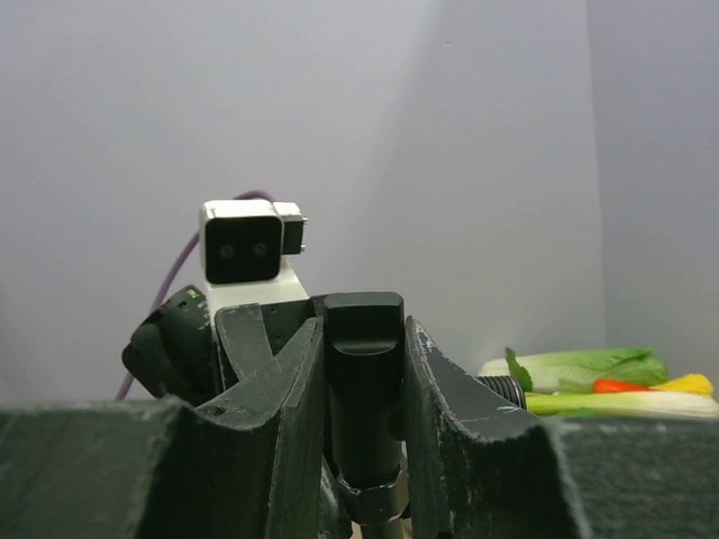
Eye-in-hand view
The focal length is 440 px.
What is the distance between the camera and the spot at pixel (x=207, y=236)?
22.4 centimetres
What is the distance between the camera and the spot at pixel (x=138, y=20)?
55.7 centimetres
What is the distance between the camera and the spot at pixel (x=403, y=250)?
72.9 centimetres
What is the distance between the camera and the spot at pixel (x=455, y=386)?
8.8 centimetres
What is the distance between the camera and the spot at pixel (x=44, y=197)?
55.0 centimetres
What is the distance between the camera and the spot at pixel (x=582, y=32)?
78.0 centimetres
